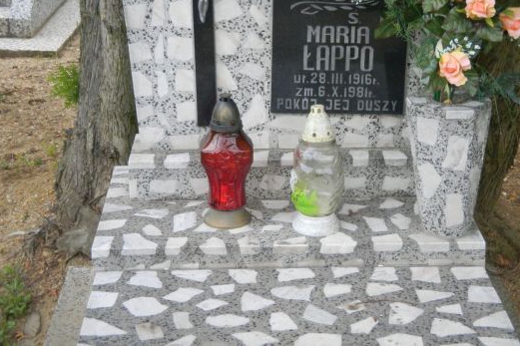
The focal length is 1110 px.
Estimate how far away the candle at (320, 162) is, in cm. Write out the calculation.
Edge pixels: (317, 104), (317, 237)
Physical size ≈ 28.7 cm
Apparent size = 237 - 104 = 133 px
Distance from the camera = focal length * physical size / apparent size = 1110 * 28.7 / 133 = 239.5 cm
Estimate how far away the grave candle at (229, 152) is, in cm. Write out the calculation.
Edge pixels: (226, 92), (226, 229)
Physical size ≈ 30.0 cm
Apparent size = 229 - 92 = 137 px
Distance from the camera = focal length * physical size / apparent size = 1110 * 30.0 / 137 = 243.1 cm
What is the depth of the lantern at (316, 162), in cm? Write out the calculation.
Edge pixels: (317, 104), (316, 237)
Physical size ≈ 28.7 cm
Apparent size = sqrt((317 - 316)^2 + (237 - 104)^2) = 133 px
Distance from the camera = focal length * physical size / apparent size = 1110 * 28.7 / 133 = 239.5 cm
